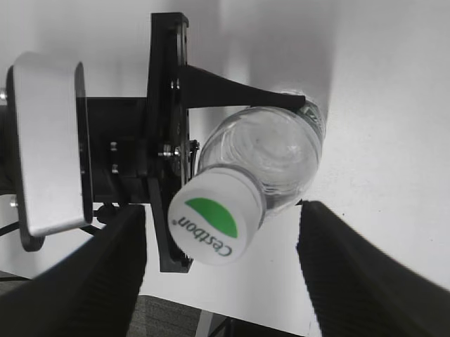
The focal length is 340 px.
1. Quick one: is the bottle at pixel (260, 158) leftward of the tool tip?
no
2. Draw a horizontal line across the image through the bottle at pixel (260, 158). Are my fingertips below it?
yes
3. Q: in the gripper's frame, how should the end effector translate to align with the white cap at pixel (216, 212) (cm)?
0.2 cm left, 0.7 cm up
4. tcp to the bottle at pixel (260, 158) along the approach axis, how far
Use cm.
4.7 cm
